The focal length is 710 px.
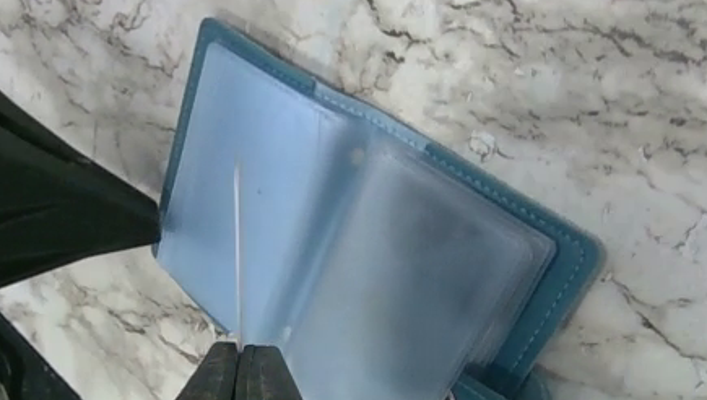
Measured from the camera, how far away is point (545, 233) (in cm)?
18.9

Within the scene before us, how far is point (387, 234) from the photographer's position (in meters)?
0.21

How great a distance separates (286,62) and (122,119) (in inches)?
4.19

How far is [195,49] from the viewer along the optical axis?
0.26 metres

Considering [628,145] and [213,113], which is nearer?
[628,145]

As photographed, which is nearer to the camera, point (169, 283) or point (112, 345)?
point (169, 283)

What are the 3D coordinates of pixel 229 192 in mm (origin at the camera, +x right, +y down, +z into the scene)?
(-45, -2, 251)

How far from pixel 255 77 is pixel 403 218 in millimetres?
72

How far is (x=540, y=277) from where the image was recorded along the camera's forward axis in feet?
0.62

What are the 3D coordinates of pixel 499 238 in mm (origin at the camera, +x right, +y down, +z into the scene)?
(38, 10, 191)

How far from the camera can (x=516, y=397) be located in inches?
7.63

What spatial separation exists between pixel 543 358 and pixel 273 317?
0.304ft

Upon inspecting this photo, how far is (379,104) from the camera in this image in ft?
0.73

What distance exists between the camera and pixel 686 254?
6.88 inches

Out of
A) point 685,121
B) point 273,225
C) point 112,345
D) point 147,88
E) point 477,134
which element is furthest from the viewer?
point 112,345

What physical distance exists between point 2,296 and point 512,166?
34.1 centimetres

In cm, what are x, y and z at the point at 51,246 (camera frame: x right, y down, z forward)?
(-11.1, 1.7, 24.7)

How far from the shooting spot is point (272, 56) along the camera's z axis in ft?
0.79

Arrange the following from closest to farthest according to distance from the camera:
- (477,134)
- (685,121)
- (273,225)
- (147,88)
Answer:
1. (685,121)
2. (477,134)
3. (273,225)
4. (147,88)

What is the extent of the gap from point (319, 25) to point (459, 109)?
5.8 centimetres

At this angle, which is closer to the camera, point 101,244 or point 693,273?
point 693,273

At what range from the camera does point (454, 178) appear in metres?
0.20

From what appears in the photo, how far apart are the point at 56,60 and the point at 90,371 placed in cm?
16.0
